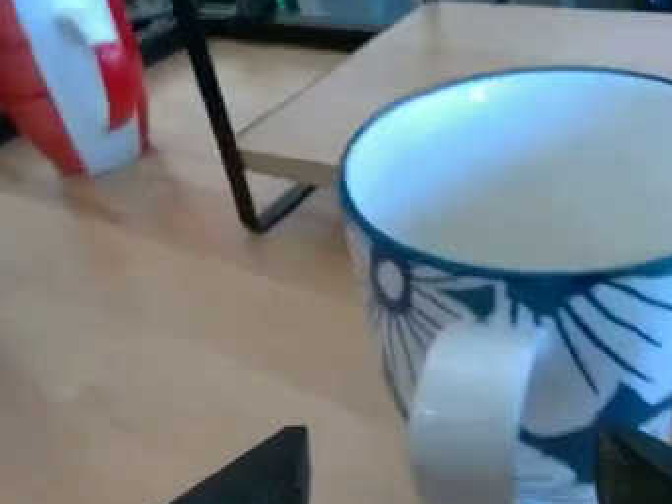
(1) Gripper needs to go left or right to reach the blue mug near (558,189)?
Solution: right
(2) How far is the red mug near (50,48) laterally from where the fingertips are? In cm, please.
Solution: left: 18.4
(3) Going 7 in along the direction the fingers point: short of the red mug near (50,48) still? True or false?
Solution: true
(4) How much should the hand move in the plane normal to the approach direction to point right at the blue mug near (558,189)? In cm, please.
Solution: right: 2.9, up: 3.7
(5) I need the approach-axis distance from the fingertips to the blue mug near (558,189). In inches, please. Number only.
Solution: 2.4
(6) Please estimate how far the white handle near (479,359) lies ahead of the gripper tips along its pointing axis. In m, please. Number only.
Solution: 0.007
